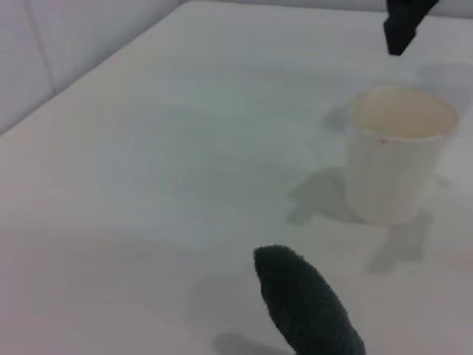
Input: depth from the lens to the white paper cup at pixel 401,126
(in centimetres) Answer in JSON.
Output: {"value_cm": 33.2}
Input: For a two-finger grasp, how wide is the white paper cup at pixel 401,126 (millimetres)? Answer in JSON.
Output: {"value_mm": 60}
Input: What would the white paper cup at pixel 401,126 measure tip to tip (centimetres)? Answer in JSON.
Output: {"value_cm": 10.0}
